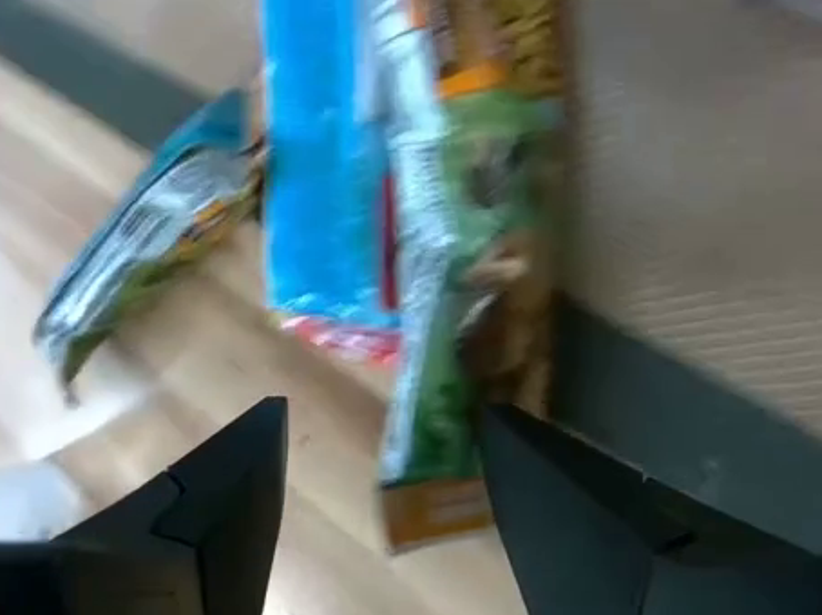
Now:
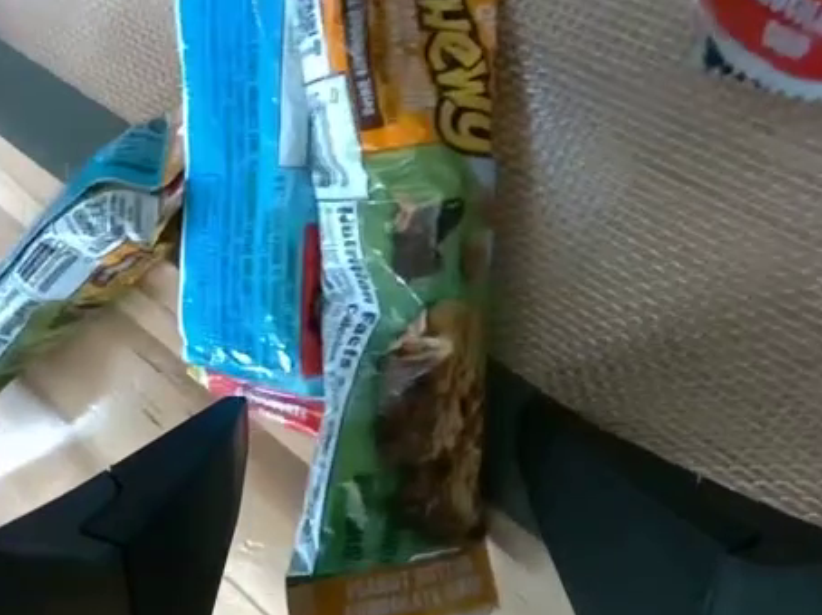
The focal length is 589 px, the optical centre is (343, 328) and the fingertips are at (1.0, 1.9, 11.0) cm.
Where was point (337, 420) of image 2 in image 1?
[419, 341]
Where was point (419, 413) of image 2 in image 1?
[491, 331]
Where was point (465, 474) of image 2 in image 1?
[534, 387]
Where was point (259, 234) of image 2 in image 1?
[342, 180]
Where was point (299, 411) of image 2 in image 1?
[380, 341]
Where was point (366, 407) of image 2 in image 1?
[444, 328]
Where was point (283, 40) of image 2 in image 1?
[361, 5]
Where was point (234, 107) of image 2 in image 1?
[316, 68]
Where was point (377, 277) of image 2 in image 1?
[454, 210]
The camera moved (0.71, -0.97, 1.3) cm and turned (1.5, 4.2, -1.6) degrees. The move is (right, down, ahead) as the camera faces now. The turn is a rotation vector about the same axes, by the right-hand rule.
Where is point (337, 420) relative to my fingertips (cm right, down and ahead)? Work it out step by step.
In image 1: (419, 341)
Lens distortion: small
Without the rotation = (419, 341) rotated by (-1.5, -4.2, 1.6) degrees = (375, 358)
Shift in y = 358 - 420 = -62 px
Pixels from centre = 358 - 328 = 30 px
Depth = (focal length * move down - pixels from centre * move ahead) / shift = (589 * (-0.97) - 30 * 1.3) / (-62) = (-571.33 - 39) / (-62) = -610.33 / (-62) = 9.8 cm
Right of the camera = (x - centre x) * depth / focal length = (337 - 343) * 9.8 / 589 = -0.1 cm
Down from the camera = (y - centre y) * depth / focal length = (420 - 328) * 9.8 / 589 = 1.5 cm
Offset = (right, down, depth) - fingertips = (-0.1, 1.5, 9.8) - (1.0, 1.9, 11.0) = (-1.1, -0.4, -1.2) cm
Between the fingers? yes
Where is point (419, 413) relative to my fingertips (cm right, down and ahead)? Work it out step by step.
In image 1: (491, 331)
Lens distortion: small
Without the rotation = (491, 331) rotated by (-1.5, -4.2, 1.6) degrees = (446, 350)
Shift in y = 350 - 413 = -63 px
Pixels from centre = 350 - 328 = 22 px
Depth = (focal length * move down - pixels from centre * move ahead) / shift = (589 * (-0.97) - 22 * 1.3) / (-63) = (-571.33 - 28.6) / (-63) = -599.93 / (-63) = 9.5 cm
Right of the camera = (x - centre x) * depth / focal length = (419 - 343) * 9.5 / 589 = 1.2 cm
Down from the camera = (y - centre y) * depth / focal length = (413 - 328) * 9.5 / 589 = 1.4 cm
Offset = (right, down, depth) - fingertips = (1.2, 1.4, 9.5) - (1.0, 1.9, 11.0) = (0.2, -0.5, -1.5) cm
Between the fingers? yes
